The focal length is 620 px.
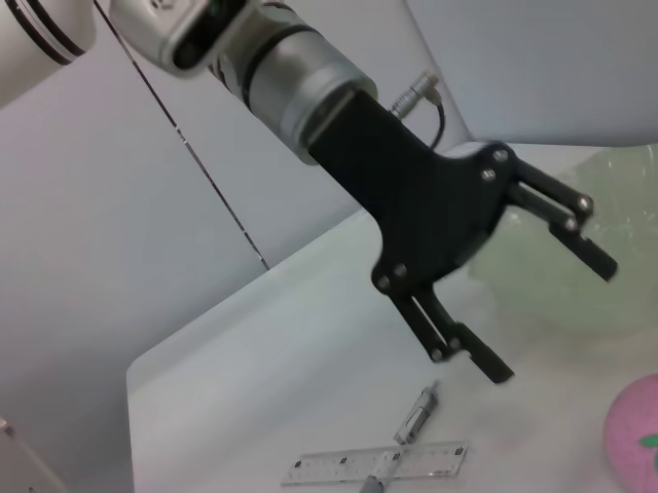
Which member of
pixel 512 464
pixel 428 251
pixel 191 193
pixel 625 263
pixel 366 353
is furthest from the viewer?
pixel 191 193

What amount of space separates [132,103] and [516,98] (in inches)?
19.68

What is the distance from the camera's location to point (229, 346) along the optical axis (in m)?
0.731

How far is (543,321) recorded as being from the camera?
477mm

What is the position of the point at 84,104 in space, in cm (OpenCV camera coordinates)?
(-32.1, -18.4, 80.3)

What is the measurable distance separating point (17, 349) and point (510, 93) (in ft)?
2.367

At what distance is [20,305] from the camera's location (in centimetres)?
80.9

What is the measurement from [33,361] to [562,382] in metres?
0.690

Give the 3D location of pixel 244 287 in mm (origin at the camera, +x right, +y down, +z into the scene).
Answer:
(-136, 58, 921)

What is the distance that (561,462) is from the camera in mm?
357

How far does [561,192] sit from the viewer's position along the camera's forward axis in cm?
31.4

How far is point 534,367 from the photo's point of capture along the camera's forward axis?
43.9 cm

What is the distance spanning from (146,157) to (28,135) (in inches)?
5.60

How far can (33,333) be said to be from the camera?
0.821 meters

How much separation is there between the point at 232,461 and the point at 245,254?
427mm

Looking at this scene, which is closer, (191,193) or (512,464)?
(512,464)

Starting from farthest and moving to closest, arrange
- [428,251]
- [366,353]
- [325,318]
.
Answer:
[325,318], [366,353], [428,251]

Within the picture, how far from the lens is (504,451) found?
385 mm

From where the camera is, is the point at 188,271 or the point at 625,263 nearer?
the point at 625,263

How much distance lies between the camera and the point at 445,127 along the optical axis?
3.137ft

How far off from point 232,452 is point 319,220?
0.459 m

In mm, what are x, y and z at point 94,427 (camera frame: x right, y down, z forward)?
(-337, 251, 876)

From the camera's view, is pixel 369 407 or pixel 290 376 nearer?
pixel 369 407
